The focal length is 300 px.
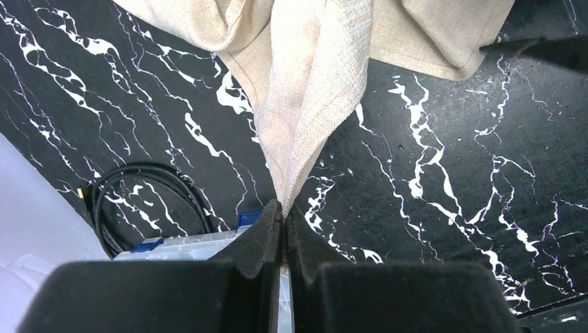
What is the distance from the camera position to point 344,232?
1.029ft

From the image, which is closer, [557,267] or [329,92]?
[329,92]

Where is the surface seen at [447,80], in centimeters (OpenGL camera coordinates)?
(13.1, 7.3, -24.5)

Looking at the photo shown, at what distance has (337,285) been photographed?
0.105ft

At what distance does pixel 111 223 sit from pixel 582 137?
48.2 centimetres

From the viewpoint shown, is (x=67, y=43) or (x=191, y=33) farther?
(x=67, y=43)

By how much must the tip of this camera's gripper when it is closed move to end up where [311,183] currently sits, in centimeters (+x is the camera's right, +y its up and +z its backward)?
(2.5, 0.4, -15.0)

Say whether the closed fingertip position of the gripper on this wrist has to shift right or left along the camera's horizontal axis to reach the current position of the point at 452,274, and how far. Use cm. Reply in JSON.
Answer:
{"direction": "right", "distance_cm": 2.0}

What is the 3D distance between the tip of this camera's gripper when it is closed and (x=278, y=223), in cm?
3.9

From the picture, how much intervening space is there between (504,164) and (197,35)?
0.281m

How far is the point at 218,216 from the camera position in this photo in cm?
33.3

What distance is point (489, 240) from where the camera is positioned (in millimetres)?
290

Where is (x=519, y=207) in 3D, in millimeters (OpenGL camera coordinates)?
(212, -35, -273)

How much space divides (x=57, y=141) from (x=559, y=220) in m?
0.518

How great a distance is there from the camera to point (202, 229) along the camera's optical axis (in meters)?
0.339

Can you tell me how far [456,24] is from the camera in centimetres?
22.9

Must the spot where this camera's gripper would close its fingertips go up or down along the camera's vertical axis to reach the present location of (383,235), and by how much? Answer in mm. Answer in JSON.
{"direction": "down", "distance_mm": 50}

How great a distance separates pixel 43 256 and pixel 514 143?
483 mm

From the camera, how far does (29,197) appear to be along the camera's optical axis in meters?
0.345

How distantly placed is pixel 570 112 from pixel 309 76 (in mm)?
235

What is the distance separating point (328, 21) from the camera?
13.6 centimetres

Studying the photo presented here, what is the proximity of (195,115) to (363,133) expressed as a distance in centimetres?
16.2

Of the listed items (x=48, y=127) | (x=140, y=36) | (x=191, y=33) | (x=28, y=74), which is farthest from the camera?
(x=48, y=127)

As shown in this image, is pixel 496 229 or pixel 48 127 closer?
pixel 496 229

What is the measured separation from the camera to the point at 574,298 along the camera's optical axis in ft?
0.976

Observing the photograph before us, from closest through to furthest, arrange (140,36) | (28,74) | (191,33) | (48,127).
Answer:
(191,33), (140,36), (28,74), (48,127)

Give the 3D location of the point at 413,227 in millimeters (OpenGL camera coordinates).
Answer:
(125, -58, -298)
